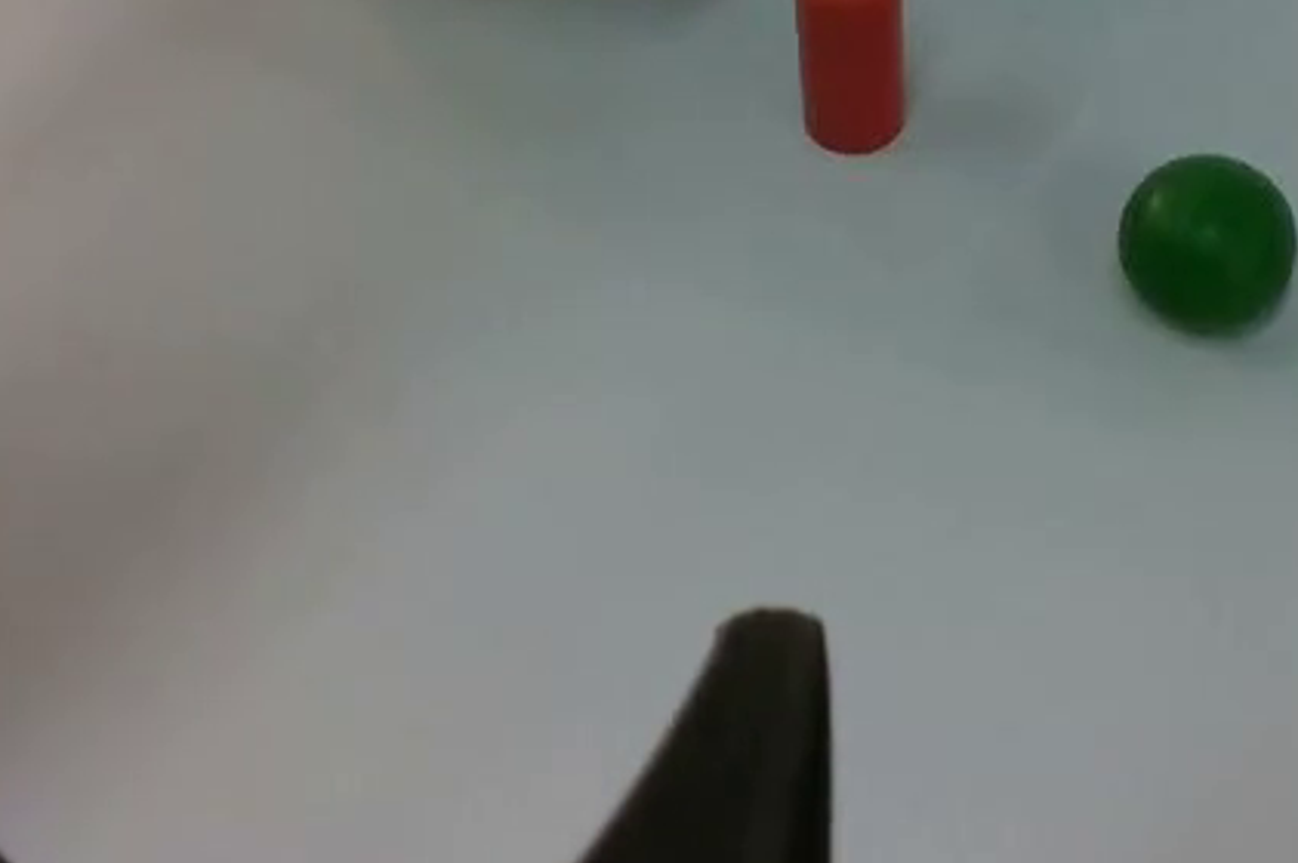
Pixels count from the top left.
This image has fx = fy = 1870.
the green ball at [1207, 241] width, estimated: 0.043 m
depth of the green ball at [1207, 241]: 0.460 m
